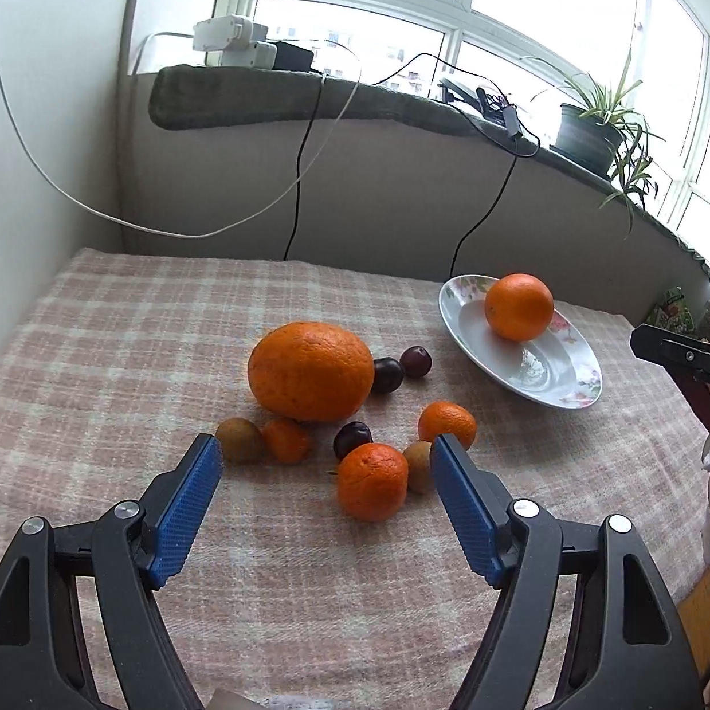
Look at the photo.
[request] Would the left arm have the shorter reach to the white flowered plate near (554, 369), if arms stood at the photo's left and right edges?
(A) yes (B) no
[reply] B
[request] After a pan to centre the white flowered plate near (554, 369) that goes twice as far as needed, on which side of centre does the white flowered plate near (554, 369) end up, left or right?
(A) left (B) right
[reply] A
